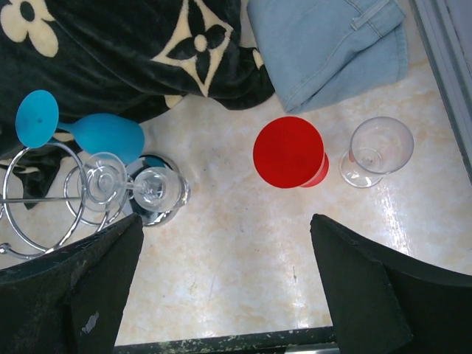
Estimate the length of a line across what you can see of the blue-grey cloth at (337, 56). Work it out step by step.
True size ~ 21.6 cm
Edges: (262, 56), (407, 56)
Apparent size = 407 - 262 = 145 px
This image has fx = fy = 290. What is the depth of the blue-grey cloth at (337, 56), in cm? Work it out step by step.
Depth = focal length * true size / apparent size = 290 * 21.6 / 145 = 43.2 cm
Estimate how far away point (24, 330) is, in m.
0.064
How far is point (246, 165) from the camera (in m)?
0.524
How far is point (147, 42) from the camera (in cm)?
41.9
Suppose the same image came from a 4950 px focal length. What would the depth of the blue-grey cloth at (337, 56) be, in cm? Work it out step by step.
Depth = focal length * true size / apparent size = 4950 * 21.6 / 145 = 737.4 cm
